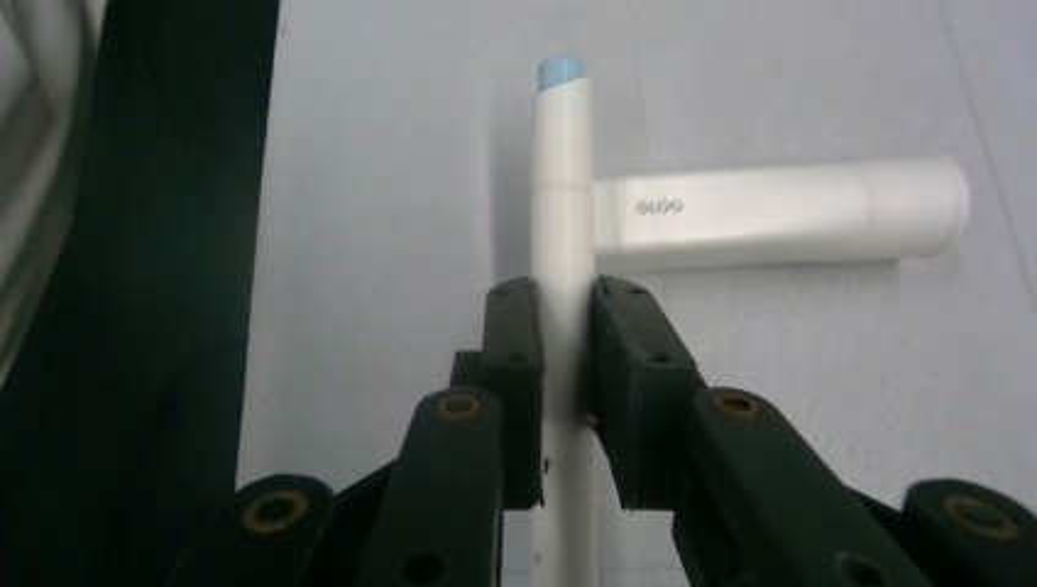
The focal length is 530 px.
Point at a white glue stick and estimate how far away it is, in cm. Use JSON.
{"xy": [879, 211], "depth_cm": 11.7}
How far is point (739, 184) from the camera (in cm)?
12.1
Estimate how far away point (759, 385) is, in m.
0.13
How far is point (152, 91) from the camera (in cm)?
16.1
